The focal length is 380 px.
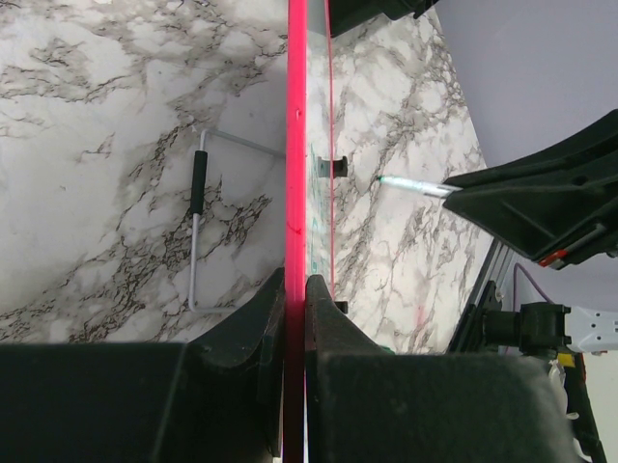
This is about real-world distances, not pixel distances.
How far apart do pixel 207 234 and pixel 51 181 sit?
115 mm

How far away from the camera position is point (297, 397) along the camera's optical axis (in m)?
0.104

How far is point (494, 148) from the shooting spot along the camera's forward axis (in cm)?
79.6

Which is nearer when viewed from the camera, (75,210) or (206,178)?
(75,210)

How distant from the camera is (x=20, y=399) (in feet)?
0.104

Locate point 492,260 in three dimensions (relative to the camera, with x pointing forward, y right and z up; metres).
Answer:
(0.778, 0.375, -0.051)

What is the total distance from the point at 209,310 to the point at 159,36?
223 millimetres

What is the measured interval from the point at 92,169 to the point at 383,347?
0.365m

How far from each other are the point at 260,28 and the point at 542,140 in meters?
0.628

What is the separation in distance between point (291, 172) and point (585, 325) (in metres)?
0.633

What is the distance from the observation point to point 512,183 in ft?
0.819

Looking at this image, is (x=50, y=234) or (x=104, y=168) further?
(x=104, y=168)

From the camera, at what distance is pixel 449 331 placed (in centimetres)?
61.5

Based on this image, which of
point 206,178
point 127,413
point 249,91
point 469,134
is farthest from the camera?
point 469,134

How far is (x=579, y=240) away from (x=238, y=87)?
0.998 ft

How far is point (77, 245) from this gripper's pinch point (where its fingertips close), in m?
0.176

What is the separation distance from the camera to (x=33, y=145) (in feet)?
0.762

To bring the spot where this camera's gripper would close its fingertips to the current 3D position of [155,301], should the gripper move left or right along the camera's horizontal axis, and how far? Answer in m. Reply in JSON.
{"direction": "left", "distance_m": 0.109}

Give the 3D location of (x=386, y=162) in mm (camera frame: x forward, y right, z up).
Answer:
(521, 103, 101)

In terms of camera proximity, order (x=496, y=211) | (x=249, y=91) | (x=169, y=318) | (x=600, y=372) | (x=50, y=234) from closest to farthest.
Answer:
(x=50, y=234)
(x=496, y=211)
(x=169, y=318)
(x=249, y=91)
(x=600, y=372)

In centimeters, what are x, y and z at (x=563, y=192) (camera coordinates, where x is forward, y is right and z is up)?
(24.2, 16.3, 2.8)

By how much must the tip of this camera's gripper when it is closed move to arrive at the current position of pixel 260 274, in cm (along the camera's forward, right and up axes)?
(19.9, -4.1, -1.7)

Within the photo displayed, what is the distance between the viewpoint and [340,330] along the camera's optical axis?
89 mm

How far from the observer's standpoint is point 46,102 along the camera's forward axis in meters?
0.239

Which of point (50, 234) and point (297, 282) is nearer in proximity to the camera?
point (297, 282)

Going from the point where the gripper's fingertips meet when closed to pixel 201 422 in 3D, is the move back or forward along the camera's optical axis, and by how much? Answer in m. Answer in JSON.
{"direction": "back", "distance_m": 0.099}

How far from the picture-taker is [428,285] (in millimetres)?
575
